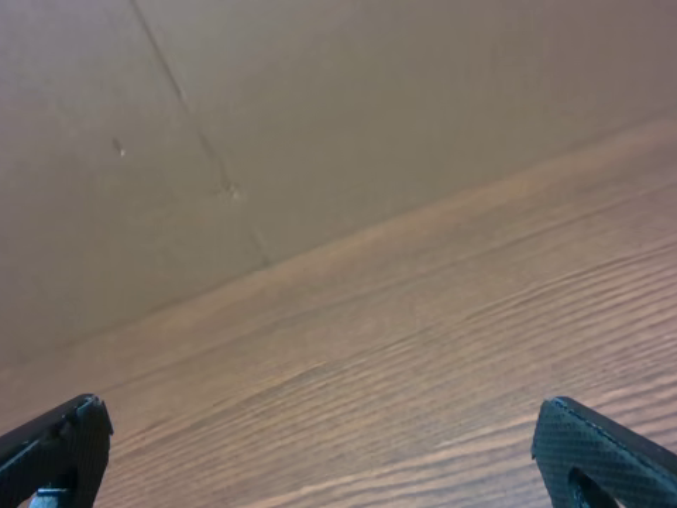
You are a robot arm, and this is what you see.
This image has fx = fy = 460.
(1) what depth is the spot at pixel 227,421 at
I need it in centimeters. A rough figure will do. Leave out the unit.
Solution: 40
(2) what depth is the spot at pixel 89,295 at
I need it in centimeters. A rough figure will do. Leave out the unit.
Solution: 64
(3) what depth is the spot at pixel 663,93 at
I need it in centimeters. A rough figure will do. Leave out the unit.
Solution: 59
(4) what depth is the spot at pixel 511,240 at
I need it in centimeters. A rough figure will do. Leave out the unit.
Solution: 47
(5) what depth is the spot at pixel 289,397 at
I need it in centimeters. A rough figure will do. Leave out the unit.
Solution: 39
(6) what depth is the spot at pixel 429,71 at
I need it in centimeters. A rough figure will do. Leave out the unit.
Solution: 55
